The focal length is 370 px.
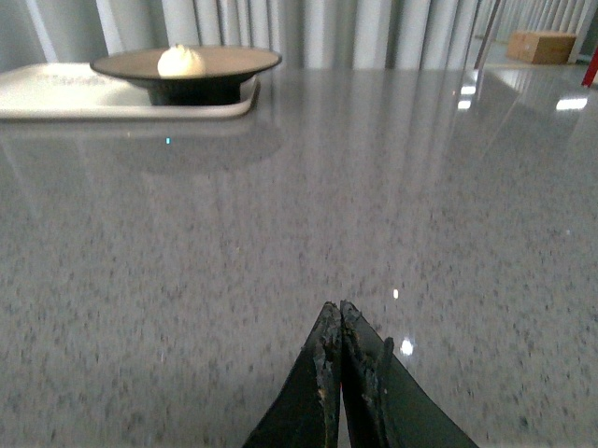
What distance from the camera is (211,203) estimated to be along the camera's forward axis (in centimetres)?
26.0

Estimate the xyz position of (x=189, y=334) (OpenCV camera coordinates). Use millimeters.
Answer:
(-48, 47, 163)

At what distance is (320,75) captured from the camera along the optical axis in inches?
24.51

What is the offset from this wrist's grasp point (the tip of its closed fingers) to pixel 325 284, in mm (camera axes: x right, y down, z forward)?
(6, 6, 91)

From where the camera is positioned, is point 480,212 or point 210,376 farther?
point 480,212

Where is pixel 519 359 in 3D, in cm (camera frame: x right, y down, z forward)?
(9.2, 5.5, 15.3)

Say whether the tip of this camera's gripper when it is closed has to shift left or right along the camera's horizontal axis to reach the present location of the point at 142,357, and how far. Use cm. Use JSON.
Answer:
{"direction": "left", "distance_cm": 7.3}

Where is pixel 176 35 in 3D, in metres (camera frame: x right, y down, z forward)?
(-0.214, -0.337, 0.642)

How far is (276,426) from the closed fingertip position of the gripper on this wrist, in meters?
0.04

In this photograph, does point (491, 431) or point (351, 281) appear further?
point (351, 281)

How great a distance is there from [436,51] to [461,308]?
62.3cm

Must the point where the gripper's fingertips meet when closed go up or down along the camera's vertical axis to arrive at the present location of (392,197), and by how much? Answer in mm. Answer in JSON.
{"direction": "up", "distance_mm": 45}

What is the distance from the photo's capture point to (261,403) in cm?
13.7

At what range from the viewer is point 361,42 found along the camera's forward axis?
653 millimetres

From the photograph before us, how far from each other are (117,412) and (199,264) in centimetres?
8.5

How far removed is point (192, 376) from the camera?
0.14 metres

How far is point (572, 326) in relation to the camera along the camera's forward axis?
0.555 ft

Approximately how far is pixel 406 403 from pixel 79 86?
2.048ft

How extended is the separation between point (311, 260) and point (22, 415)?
0.456 ft

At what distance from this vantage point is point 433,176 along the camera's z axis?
30.0 cm

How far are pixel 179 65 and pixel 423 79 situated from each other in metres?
0.39

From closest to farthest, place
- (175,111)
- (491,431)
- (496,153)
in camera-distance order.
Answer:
(491,431) → (496,153) → (175,111)

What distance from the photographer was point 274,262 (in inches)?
8.09

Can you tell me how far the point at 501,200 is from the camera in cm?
26.8

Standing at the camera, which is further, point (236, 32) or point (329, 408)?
point (236, 32)

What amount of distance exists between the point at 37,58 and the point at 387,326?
32.55 inches

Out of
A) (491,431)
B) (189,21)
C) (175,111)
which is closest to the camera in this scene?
(491,431)
